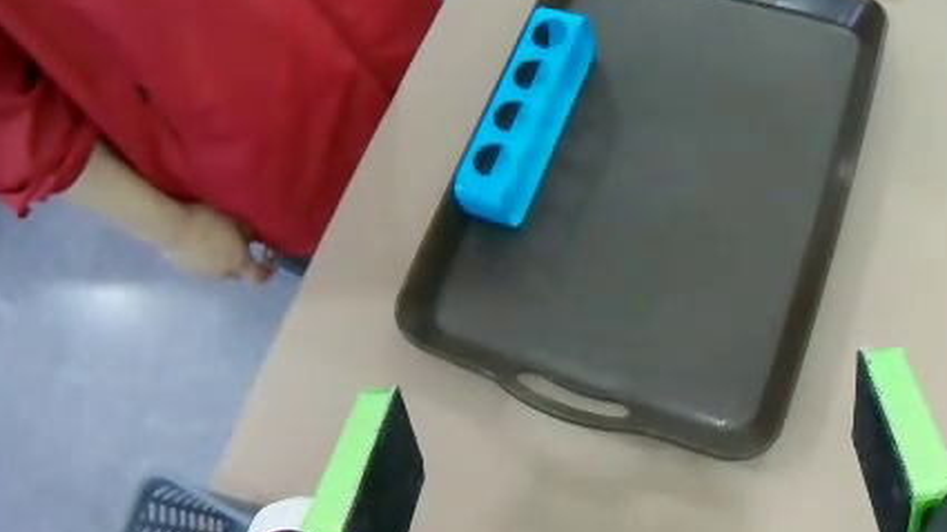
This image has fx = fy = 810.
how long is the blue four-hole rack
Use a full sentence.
Tip to tip, the blue four-hole rack measures about 17.6 centimeters.

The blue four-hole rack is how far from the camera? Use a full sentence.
The range from the camera to the blue four-hole rack is 60.9 centimeters.

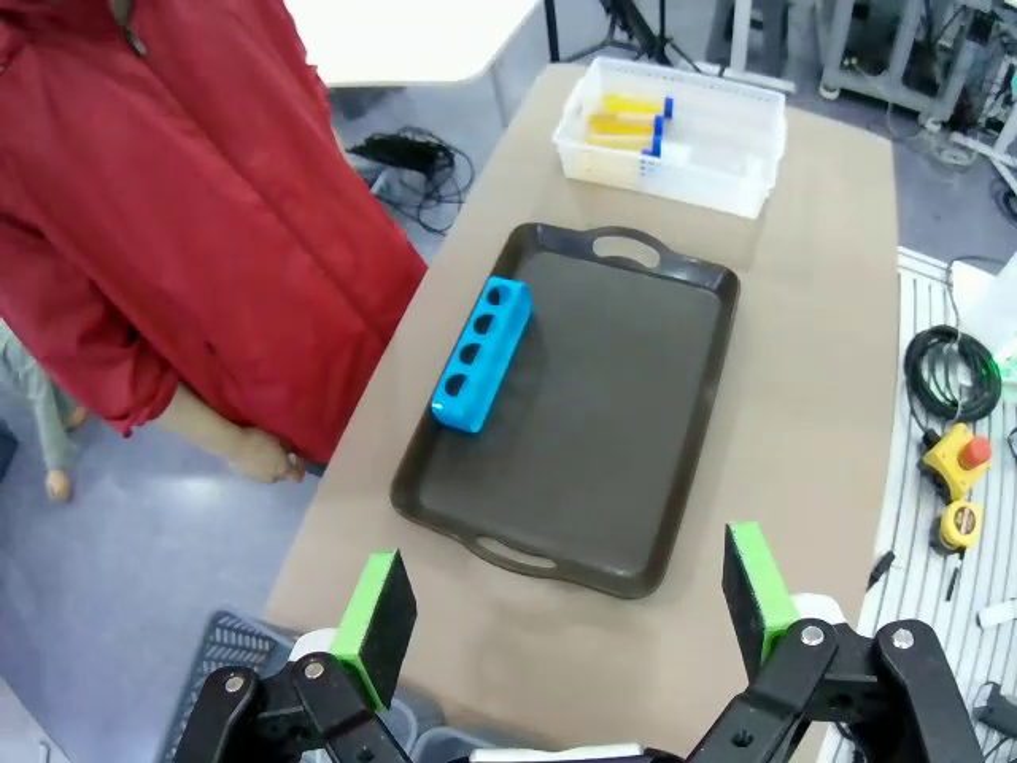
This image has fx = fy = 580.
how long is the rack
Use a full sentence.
Tip to tip, the rack measures about 17.6 centimeters.

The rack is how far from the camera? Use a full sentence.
The range from the camera to the rack is 59.8 centimeters.

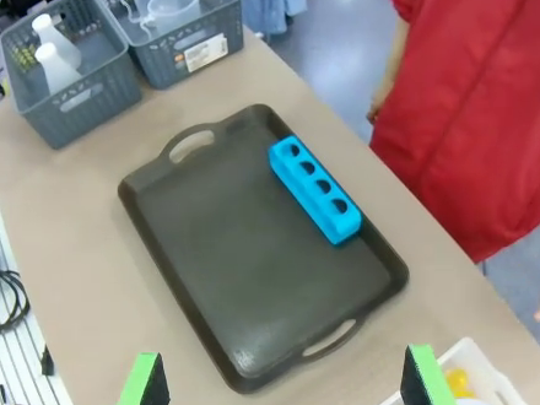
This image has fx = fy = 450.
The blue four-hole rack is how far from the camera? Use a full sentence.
The range from the camera to the blue four-hole rack is 62.8 centimeters.

